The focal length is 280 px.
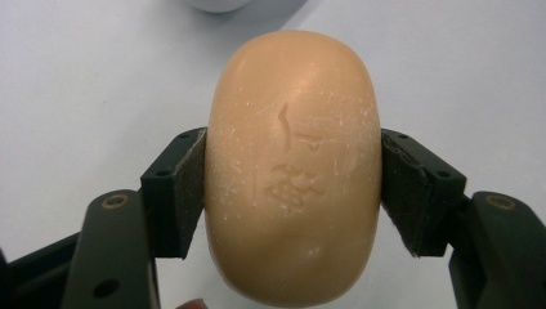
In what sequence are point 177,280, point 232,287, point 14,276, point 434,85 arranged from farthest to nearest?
point 434,85
point 177,280
point 232,287
point 14,276

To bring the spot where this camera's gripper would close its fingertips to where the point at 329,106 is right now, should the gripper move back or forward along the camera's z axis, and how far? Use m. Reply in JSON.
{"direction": "back", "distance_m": 0.028}

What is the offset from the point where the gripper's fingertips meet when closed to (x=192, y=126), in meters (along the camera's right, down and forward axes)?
(-0.060, -0.015, 0.085)

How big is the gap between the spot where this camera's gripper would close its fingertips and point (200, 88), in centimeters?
11.3

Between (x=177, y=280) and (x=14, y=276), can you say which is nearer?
(x=14, y=276)

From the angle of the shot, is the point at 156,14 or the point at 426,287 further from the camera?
the point at 156,14

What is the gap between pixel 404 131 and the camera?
193mm

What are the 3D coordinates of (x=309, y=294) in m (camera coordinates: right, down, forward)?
(0.010, 0.040, 0.079)

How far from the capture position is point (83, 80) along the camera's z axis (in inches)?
7.72

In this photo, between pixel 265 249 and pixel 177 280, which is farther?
pixel 177 280

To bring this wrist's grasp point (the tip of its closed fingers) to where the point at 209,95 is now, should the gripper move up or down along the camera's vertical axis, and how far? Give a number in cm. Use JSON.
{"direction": "up", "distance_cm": 3.7}

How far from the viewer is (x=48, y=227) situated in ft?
0.59

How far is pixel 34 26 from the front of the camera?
0.662ft

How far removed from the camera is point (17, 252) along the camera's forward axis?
0.585 feet

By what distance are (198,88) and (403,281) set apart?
0.617 feet

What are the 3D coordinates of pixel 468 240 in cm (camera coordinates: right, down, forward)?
(4.7, 2.1, 6.7)

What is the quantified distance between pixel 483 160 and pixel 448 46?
0.279ft

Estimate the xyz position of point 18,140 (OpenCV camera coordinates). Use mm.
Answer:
(-173, -9, 188)

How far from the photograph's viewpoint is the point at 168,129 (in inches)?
7.56

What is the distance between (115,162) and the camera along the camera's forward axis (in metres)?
0.19

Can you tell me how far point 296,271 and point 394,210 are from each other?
0.119ft

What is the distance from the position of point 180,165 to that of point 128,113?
0.474ft

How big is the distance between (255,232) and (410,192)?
1.76 inches

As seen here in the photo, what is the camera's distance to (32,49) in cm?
19.9

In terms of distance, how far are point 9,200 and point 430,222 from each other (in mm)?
241

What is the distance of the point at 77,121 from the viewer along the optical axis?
0.19 m

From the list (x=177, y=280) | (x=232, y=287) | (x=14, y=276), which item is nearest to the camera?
(x=14, y=276)
